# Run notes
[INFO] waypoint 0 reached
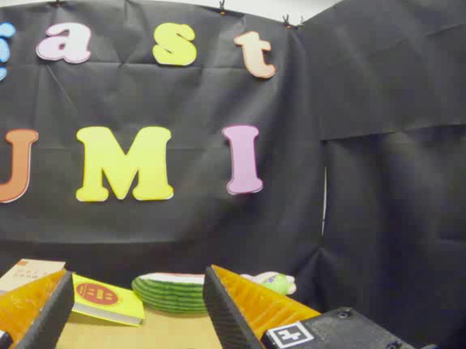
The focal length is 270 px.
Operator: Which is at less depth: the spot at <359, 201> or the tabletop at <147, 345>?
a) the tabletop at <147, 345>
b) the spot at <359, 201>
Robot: a
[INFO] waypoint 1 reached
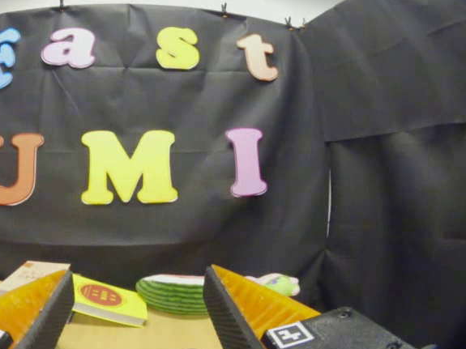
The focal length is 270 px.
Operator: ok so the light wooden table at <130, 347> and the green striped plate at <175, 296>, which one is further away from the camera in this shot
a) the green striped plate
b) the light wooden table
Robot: a
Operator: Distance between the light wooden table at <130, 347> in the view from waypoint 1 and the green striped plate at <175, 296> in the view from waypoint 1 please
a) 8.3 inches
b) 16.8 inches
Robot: a
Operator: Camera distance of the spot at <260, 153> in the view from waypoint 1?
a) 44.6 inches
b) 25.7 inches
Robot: a
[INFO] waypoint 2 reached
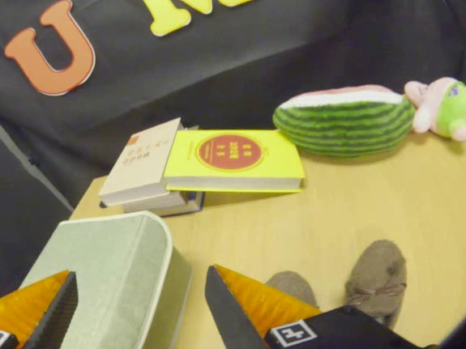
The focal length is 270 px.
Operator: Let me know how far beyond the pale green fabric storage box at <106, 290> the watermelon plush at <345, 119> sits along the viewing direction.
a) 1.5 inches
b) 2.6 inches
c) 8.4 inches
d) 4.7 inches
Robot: c
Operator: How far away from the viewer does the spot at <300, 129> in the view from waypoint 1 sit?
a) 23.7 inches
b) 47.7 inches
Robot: b
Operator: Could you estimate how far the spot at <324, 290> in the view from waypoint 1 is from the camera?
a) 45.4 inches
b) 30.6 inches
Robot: a
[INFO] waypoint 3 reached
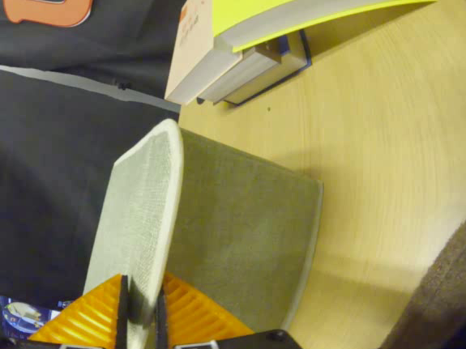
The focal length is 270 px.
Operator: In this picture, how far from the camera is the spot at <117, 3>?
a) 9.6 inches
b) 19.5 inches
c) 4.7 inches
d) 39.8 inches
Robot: b
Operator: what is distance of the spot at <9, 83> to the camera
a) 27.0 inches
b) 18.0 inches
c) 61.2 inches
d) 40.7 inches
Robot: a
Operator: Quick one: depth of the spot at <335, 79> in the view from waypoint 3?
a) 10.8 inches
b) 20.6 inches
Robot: a
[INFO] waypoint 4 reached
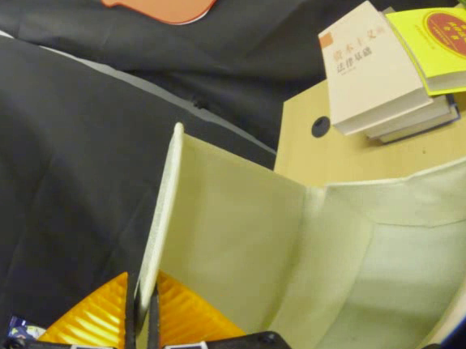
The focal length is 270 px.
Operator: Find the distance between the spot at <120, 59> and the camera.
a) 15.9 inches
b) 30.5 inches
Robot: b
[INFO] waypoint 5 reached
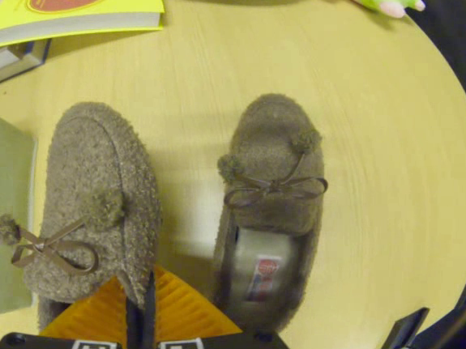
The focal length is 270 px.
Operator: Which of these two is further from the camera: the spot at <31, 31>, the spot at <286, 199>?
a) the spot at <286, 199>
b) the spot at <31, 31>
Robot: b
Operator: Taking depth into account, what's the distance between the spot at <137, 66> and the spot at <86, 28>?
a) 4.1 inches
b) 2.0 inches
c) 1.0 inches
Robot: a
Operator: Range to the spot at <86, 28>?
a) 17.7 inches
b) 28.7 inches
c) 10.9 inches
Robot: c
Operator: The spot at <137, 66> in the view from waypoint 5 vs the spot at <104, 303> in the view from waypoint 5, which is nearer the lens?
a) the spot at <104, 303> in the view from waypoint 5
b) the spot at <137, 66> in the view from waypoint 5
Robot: a
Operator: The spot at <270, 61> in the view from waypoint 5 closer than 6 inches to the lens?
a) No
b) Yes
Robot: a
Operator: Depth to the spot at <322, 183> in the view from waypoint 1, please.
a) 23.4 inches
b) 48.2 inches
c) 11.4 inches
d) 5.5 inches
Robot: b
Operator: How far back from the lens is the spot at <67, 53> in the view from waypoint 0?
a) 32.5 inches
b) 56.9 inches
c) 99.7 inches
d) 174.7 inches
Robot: a
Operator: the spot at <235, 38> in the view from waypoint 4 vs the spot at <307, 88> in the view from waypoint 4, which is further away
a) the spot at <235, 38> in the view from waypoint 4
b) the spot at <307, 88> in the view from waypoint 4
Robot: b
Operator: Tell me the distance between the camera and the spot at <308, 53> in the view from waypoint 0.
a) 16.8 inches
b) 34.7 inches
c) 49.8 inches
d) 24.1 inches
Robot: c
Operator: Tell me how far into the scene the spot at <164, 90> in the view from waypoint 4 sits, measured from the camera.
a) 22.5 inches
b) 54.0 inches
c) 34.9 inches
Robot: c
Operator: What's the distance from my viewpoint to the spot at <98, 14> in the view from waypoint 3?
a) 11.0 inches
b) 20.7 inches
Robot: b
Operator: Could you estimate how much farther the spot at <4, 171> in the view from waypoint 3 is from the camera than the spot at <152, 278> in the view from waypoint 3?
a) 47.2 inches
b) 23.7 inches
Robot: b
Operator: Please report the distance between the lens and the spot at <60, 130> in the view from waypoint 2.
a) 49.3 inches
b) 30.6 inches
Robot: b
